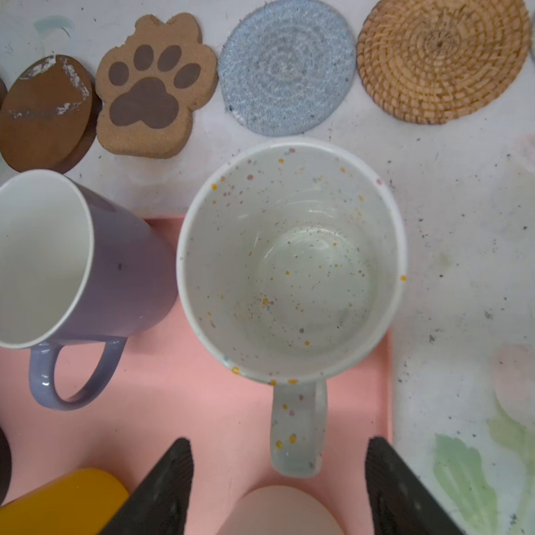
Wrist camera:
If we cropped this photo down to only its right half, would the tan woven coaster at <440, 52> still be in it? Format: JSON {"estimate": "yes"}
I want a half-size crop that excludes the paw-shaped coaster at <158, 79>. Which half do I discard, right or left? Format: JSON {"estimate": "left"}
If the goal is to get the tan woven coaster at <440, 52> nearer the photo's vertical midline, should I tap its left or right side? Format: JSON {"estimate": "right"}
